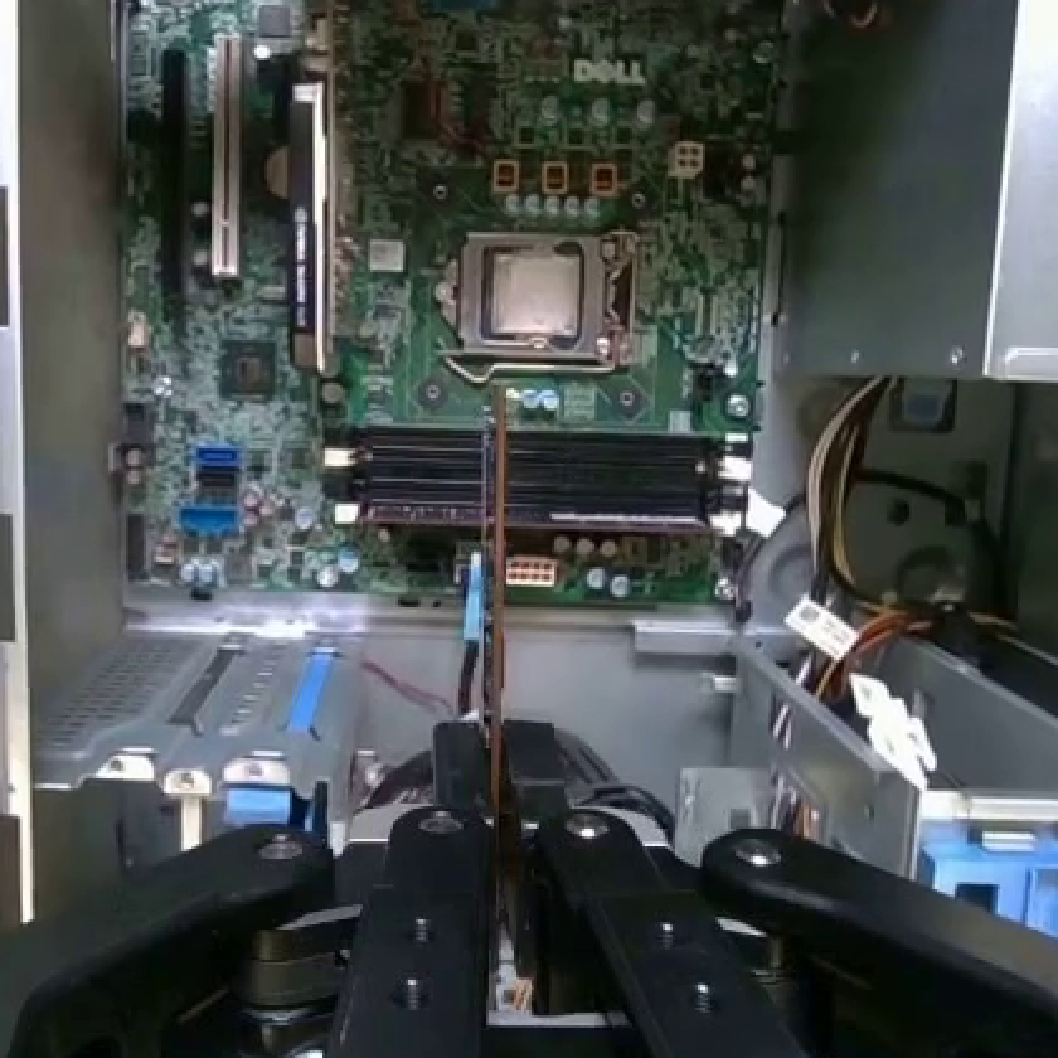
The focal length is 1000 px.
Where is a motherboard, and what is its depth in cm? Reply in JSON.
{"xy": [416, 195], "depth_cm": 37.9}
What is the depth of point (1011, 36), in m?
0.235
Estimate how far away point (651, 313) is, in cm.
38.3
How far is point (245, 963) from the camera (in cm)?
10.9
